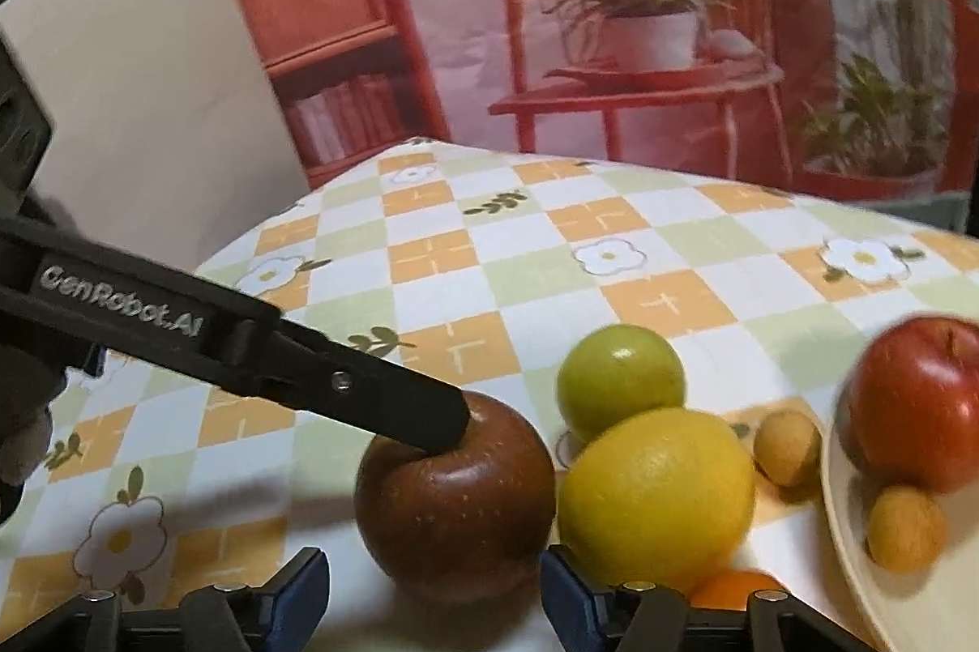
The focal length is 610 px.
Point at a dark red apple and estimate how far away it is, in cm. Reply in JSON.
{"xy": [459, 524], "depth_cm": 15.1}
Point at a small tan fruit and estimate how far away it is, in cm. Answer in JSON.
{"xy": [908, 524], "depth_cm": 13.4}
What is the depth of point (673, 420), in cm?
15.6
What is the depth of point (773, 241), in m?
0.302
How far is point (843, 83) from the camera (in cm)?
68.1
